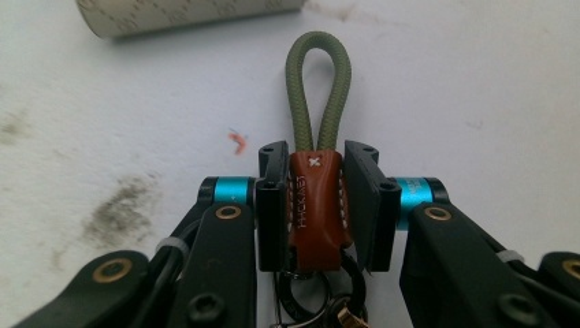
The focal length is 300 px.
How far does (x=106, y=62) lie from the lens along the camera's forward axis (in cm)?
15.4

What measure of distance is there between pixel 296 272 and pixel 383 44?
4.85 inches

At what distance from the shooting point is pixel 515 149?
4.93 inches

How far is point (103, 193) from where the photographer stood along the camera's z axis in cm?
12.2

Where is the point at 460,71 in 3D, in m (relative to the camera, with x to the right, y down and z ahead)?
(0.083, -0.045, 0.144)

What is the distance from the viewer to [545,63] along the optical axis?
0.14 metres

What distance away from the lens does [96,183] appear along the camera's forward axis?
0.406ft

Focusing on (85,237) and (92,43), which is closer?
(85,237)

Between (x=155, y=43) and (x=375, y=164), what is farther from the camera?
(x=155, y=43)

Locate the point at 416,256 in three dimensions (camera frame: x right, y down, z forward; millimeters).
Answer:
(30, 22, 71)

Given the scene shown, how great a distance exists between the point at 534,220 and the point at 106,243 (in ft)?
0.54

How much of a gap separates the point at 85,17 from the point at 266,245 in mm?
141

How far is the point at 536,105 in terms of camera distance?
0.13 m

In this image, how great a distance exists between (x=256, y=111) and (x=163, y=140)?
43mm

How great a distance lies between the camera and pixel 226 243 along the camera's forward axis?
0.206ft

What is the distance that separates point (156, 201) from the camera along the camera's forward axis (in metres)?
0.12

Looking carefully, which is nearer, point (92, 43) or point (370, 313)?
point (370, 313)

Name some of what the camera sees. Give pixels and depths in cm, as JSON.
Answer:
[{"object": "key fob", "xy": [315, 205], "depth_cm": 9.0}]
